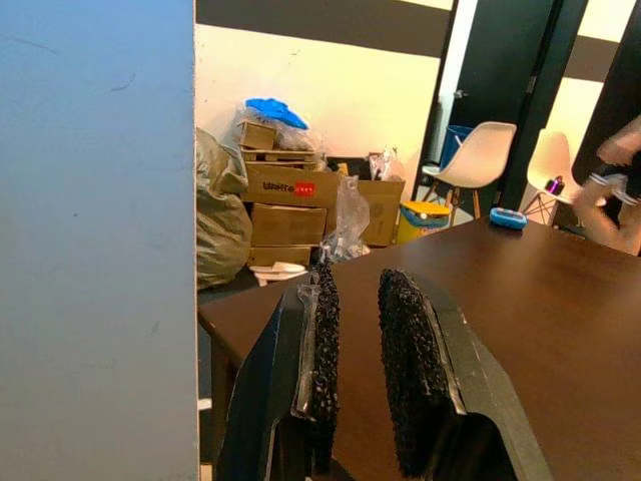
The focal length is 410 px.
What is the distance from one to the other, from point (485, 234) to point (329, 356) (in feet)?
2.696

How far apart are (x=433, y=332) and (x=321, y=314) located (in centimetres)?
2.3

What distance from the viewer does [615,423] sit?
0.372 m

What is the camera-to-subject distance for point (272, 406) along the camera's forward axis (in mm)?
67

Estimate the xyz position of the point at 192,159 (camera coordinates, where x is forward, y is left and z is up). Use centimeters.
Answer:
(23.9, 7.6, 4.5)

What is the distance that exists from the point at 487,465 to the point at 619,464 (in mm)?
367

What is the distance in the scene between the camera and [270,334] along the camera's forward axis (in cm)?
8.2

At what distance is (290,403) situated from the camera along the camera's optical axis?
6.7 centimetres

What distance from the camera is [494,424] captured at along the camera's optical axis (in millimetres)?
65

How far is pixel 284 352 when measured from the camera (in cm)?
7.6

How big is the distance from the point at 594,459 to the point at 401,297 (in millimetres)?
354

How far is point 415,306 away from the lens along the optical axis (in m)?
0.086

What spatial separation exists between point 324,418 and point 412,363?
0.067ft

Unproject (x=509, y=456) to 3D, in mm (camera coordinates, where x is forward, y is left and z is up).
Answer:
(63, -29, -34)

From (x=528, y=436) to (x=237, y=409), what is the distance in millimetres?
49

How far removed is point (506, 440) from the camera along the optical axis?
0.064m

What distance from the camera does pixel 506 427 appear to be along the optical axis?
65 mm

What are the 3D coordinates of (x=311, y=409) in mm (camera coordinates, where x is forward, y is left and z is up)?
(67, 2, -29)
